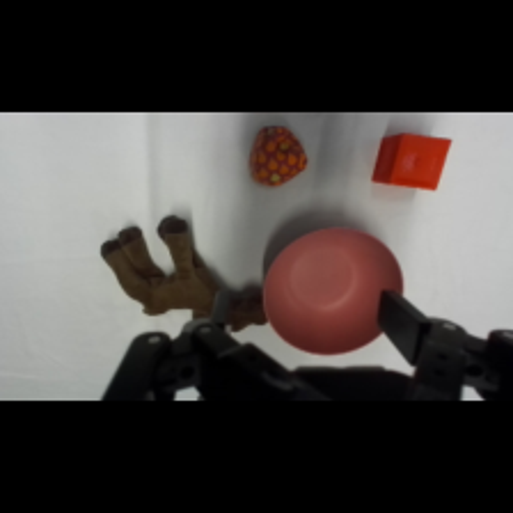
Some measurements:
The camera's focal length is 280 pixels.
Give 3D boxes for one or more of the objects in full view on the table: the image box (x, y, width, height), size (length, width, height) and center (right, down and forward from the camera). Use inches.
red patterned toy strawberry: [250, 126, 57, 60]; [2.6, 2.5, 2.3]; [0.9, -4.8, 13.3] in
red block: [373, 135, 78, 55]; [2.5, 2.2, 2.1]; [7.2, -4.5, 13.4] in

